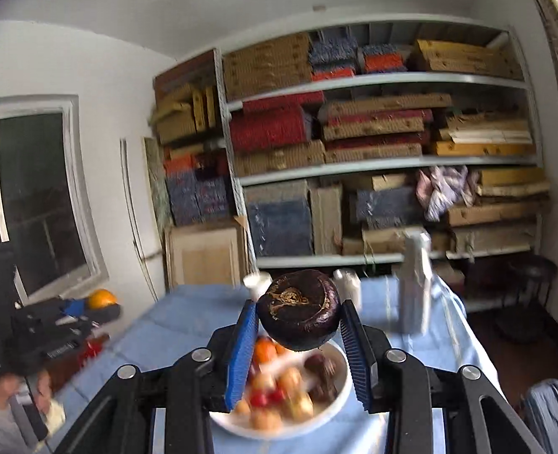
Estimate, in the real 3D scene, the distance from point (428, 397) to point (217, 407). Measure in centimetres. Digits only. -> 6.2
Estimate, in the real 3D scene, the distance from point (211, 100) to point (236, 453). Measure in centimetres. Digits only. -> 176.5
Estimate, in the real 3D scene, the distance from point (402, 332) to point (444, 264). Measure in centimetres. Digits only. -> 106.4
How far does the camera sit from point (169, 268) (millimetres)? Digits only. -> 1674
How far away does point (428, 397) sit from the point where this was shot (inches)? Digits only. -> 2.0
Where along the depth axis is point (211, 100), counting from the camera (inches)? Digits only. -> 60.2
